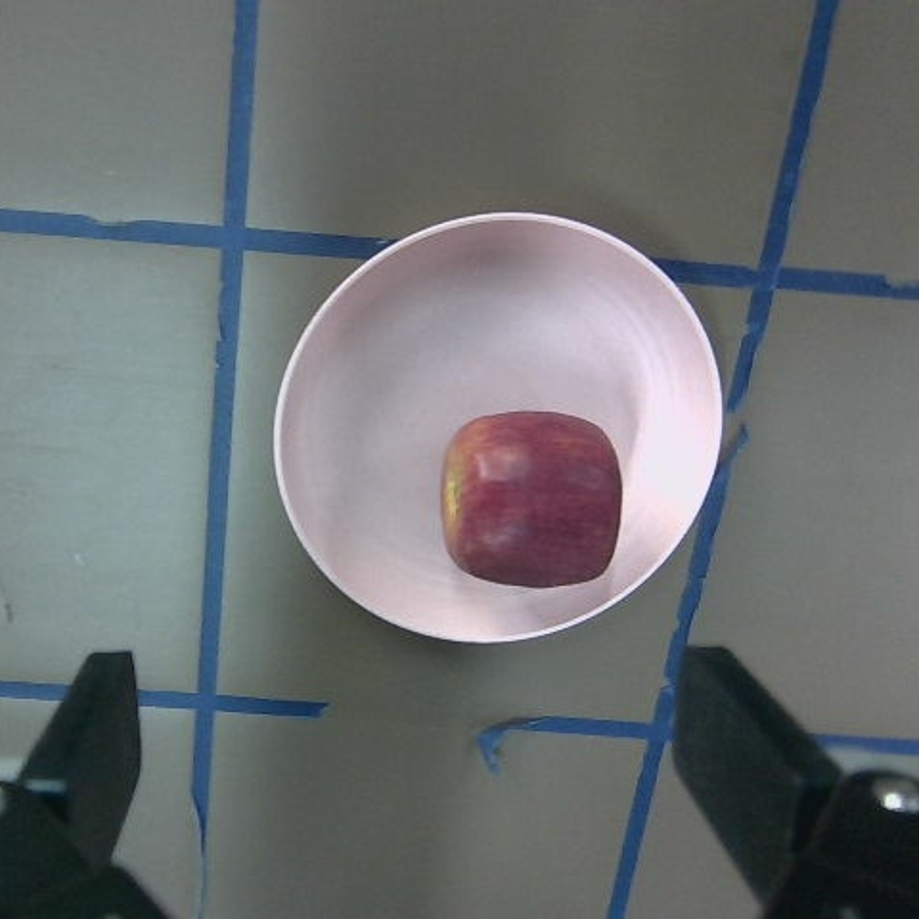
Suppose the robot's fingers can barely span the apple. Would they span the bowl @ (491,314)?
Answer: no
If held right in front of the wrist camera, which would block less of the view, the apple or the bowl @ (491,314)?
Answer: the apple
